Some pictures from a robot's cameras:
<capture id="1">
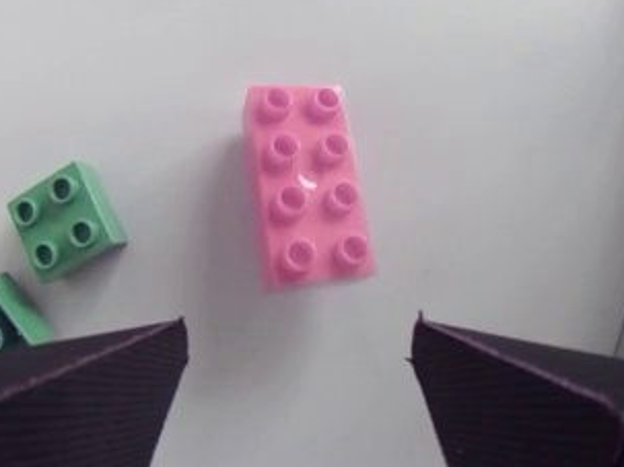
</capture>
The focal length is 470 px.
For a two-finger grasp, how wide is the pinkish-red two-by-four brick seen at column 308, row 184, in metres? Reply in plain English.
The pinkish-red two-by-four brick seen at column 308, row 184 measures 0.033 meters across.

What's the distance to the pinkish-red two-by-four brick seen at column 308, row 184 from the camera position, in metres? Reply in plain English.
Looking through the camera, the pinkish-red two-by-four brick seen at column 308, row 184 is about 0.146 meters away.

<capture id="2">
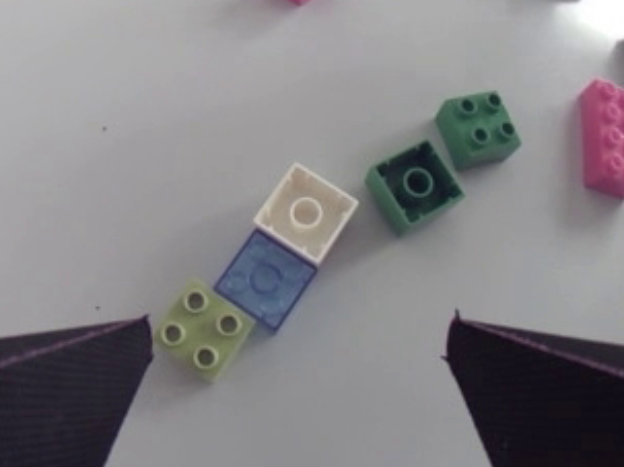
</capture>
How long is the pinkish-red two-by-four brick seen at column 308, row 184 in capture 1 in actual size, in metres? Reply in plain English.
Measured end to end, the pinkish-red two-by-four brick seen at column 308, row 184 in capture 1 is approximately 0.063 meters.

